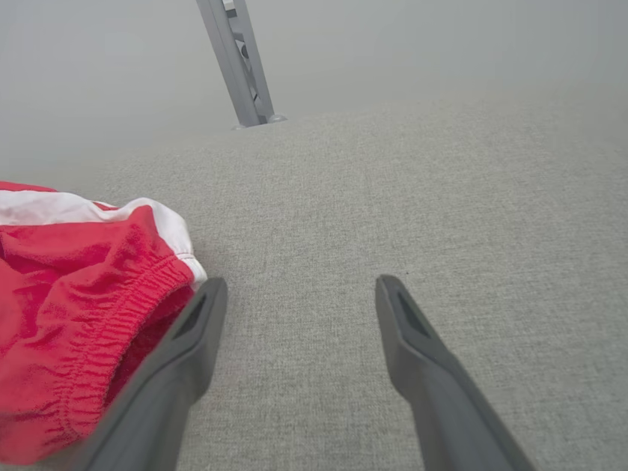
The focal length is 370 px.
- point (600, 418) z-depth (centimetres): 13.0
- point (201, 22) z distance from camera (centimetres): 57.1
- point (346, 136) z distance from camera (centimetres): 32.0
- point (573, 314) depth estimate (centimetres): 16.2
- camera-to-point (4, 311) distance (centimetres): 15.0
- range to point (275, 61) (centimetres): 62.0
- point (600, 418) / point (4, 311) distance (centimetres): 24.1
- distance from camera to point (97, 369) (centimetres): 13.3
